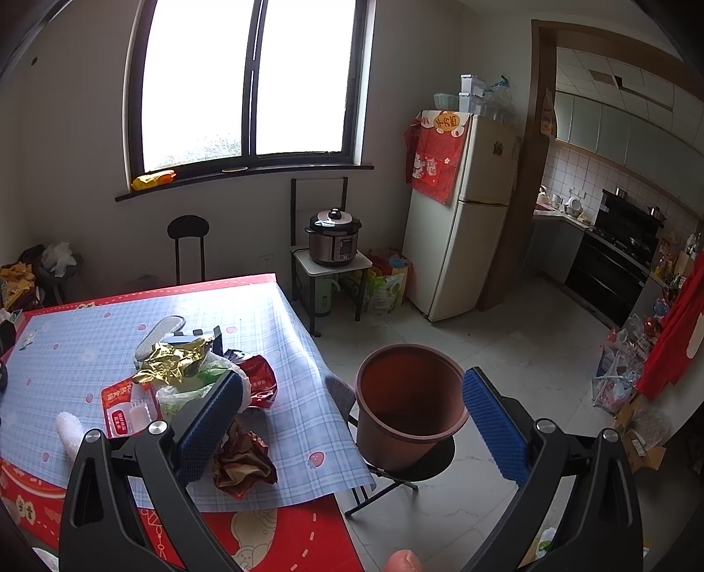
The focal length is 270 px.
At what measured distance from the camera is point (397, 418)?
0.705 metres

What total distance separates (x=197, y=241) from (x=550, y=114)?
7.821 feet

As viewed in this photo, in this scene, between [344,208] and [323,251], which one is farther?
[344,208]

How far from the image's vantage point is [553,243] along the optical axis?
244.5 cm

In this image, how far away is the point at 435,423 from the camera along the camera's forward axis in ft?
2.062

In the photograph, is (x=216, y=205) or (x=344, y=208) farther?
(x=344, y=208)

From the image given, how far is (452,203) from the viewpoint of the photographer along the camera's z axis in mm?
1421

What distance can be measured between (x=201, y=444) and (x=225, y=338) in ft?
1.828

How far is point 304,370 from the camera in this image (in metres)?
0.484

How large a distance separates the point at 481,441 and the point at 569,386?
0.910 metres

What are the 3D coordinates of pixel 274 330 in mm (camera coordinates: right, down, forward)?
(-171, 86, 596)

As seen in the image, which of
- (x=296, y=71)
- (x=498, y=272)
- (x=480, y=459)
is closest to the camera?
(x=480, y=459)

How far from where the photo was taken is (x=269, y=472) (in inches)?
11.91

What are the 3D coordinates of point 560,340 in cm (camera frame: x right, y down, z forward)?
(176.3, 39.8, 174.3)

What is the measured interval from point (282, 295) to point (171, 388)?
1.426ft

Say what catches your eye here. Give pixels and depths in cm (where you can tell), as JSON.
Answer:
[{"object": "brown bucket", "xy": [409, 405], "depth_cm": 69.9}, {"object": "fridge", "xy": [462, 216], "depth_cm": 139.2}, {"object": "window", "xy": [247, 84]}]

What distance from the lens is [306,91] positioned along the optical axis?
4.374ft

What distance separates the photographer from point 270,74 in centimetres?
116.0
